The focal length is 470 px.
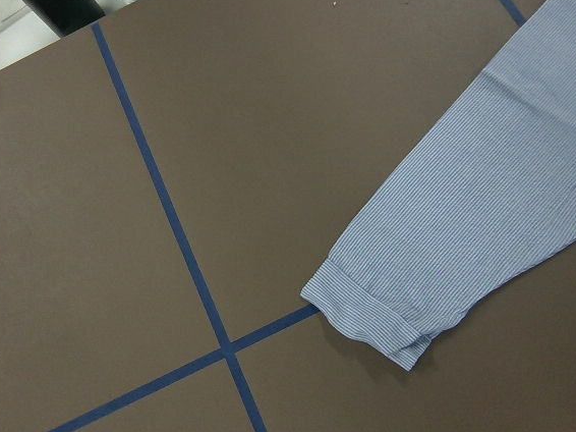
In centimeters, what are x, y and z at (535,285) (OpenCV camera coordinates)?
(21.8, 6.1, 42.2)

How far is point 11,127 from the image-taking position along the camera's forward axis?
1.700ft

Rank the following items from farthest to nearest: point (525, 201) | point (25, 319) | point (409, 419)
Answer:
point (25, 319) > point (525, 201) > point (409, 419)

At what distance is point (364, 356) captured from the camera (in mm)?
425

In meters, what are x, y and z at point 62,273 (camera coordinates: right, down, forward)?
(-0.227, 0.058, 0.474)

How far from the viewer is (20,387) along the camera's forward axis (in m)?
0.453

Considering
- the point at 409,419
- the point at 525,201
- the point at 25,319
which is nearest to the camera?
the point at 409,419

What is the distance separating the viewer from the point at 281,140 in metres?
0.478

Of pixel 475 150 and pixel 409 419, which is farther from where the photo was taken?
pixel 475 150

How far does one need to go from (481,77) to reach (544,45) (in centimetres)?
7.0

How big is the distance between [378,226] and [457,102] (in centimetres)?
14.8

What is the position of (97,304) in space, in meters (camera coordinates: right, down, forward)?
(-0.187, 0.086, 0.463)

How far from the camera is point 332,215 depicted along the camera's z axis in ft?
1.496

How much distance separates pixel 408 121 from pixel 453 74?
0.219 ft

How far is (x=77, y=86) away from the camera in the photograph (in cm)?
52.0

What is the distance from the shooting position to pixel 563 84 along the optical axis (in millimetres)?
458

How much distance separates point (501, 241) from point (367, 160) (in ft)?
0.465

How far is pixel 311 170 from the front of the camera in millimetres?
468

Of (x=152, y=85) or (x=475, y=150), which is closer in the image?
(x=475, y=150)

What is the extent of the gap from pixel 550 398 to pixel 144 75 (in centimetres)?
49.8

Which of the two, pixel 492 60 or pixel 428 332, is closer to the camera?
pixel 428 332

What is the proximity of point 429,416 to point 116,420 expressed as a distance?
28.1 centimetres

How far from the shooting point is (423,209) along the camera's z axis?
0.446 metres
